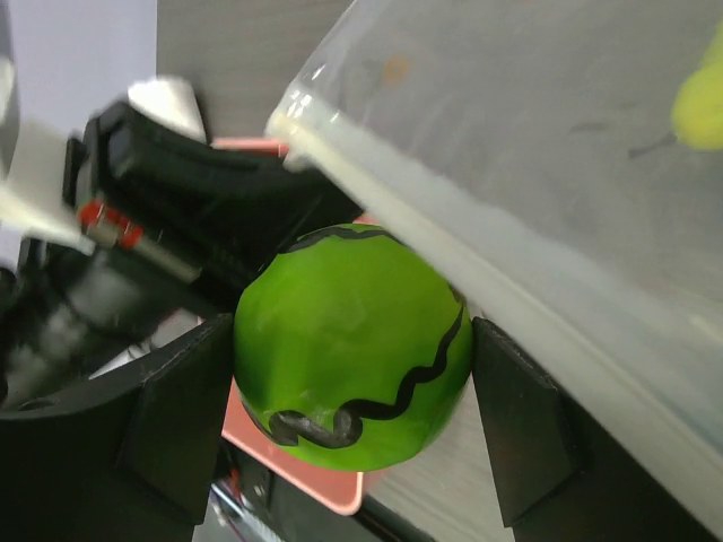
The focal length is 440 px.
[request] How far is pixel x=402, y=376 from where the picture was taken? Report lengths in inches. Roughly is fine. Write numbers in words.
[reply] Five inches.
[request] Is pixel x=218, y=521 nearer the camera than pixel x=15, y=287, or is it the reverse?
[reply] Pixel x=15, y=287.
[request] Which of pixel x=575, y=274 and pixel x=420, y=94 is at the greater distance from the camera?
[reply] Pixel x=420, y=94.
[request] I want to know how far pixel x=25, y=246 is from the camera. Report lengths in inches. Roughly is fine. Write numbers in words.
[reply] Seven inches.
